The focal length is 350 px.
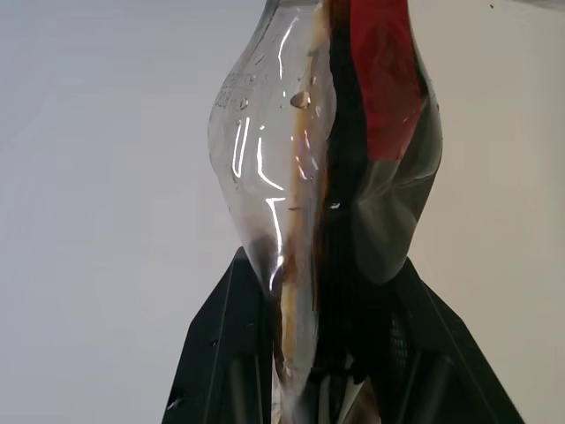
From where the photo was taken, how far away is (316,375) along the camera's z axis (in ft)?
0.233

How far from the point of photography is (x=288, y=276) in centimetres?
6.3

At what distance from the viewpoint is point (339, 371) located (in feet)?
0.234

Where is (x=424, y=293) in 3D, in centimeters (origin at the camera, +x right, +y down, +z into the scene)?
(2.9, 1.6, 6.9)

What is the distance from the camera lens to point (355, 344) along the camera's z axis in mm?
70

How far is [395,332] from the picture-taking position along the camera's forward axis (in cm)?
6.5

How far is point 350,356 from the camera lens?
0.071 meters

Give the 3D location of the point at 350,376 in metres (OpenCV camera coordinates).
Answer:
(0.015, 0.034, 0.073)

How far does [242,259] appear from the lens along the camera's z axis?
77 millimetres

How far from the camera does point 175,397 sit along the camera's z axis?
0.056 metres

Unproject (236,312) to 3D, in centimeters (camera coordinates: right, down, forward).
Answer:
(-0.8, 1.8, 6.4)

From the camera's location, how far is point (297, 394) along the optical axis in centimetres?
7.2
